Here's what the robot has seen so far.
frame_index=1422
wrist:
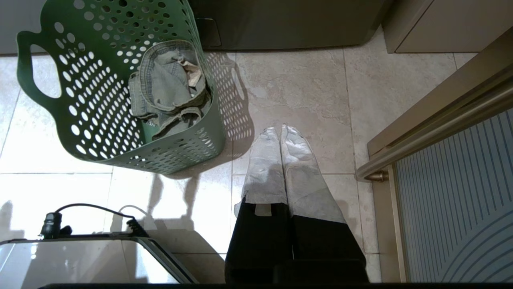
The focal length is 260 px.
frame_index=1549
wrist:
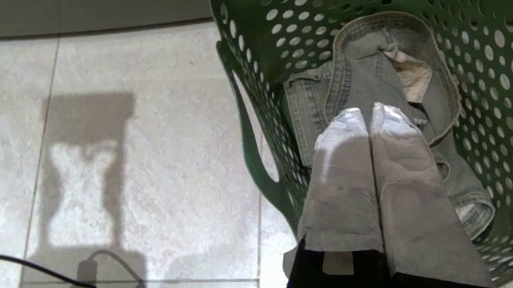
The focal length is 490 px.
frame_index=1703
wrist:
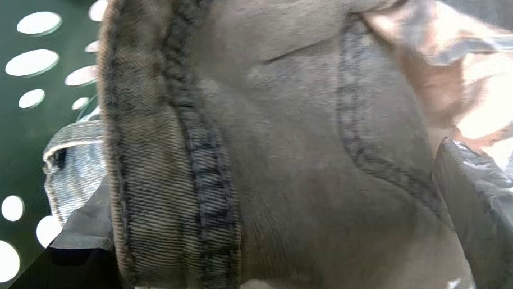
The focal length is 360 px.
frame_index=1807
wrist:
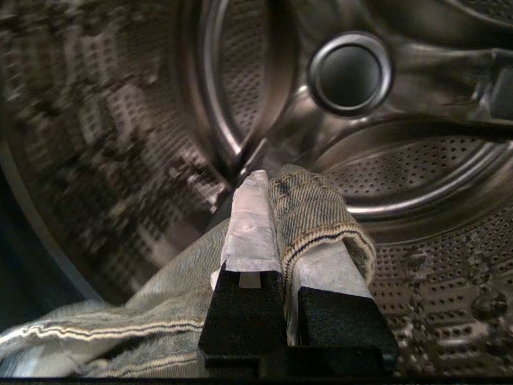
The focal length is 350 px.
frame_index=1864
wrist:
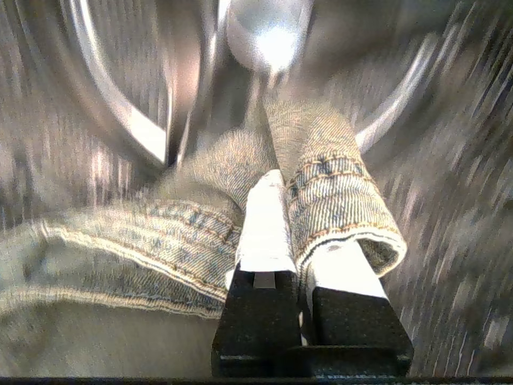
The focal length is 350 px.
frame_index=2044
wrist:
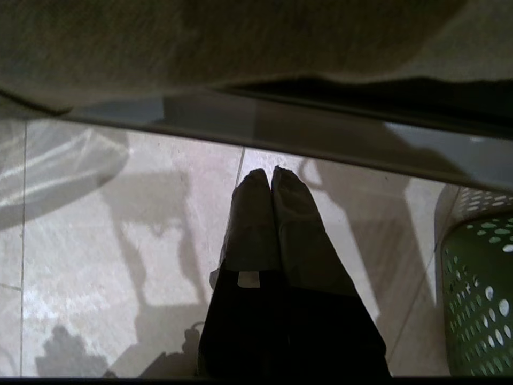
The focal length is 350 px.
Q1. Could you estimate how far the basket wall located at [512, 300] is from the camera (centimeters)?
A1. about 39.1 cm

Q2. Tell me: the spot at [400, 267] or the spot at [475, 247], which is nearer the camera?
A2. the spot at [475, 247]

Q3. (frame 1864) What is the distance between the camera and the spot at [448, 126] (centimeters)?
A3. about 44.0 cm

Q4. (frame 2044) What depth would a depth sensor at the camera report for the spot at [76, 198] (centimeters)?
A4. about 54.1 cm

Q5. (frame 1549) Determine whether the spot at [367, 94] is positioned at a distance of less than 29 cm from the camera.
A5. nope

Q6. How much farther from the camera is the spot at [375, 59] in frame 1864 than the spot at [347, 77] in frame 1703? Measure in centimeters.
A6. 34.4 cm

